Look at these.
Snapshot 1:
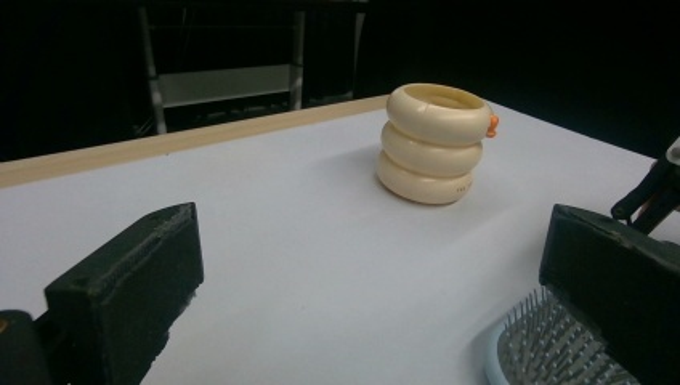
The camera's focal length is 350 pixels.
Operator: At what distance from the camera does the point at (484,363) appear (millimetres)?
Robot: 204
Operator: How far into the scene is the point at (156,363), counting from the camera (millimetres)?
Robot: 183
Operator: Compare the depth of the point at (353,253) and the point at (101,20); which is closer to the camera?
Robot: point at (353,253)
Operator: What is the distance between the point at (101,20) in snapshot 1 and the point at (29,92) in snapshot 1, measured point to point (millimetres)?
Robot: 327
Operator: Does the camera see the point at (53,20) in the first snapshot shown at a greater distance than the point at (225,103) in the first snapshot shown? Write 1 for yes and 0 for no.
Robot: 0
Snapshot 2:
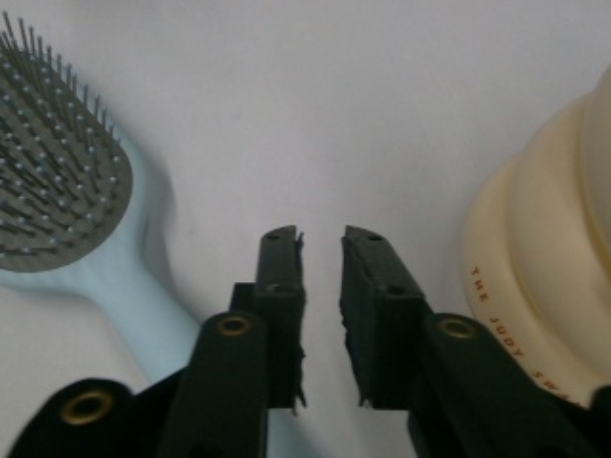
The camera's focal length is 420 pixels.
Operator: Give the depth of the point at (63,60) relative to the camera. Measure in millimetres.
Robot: 182
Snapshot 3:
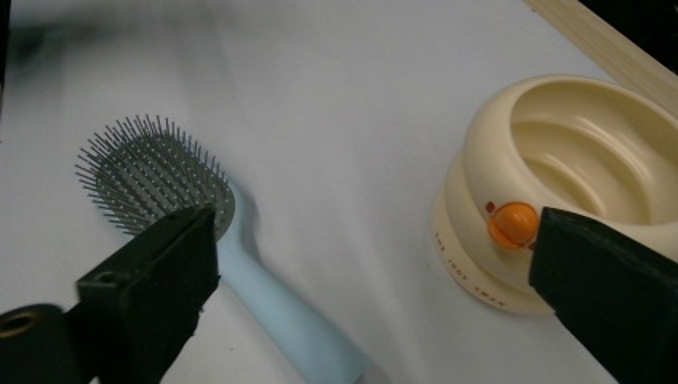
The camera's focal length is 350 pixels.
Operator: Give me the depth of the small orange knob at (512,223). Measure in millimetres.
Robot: 136
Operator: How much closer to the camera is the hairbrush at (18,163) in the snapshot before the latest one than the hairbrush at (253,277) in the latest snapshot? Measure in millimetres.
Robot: 67
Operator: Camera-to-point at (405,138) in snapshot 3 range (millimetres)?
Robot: 271
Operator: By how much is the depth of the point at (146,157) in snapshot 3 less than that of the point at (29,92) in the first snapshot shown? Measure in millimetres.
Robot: 879
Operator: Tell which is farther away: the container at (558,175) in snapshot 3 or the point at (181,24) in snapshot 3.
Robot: point at (181,24) in snapshot 3
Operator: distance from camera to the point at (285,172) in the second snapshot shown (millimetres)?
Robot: 174
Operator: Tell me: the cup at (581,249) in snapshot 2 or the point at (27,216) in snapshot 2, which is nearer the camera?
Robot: cup at (581,249) in snapshot 2
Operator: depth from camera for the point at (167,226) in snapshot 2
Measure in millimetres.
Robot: 160
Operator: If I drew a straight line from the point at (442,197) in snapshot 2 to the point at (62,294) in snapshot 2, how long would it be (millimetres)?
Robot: 155
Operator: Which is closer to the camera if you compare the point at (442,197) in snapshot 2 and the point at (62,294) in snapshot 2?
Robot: point at (62,294) in snapshot 2
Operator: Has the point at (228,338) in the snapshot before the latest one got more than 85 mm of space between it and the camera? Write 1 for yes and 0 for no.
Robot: 0
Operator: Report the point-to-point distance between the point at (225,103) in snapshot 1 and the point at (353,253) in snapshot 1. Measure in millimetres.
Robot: 1991
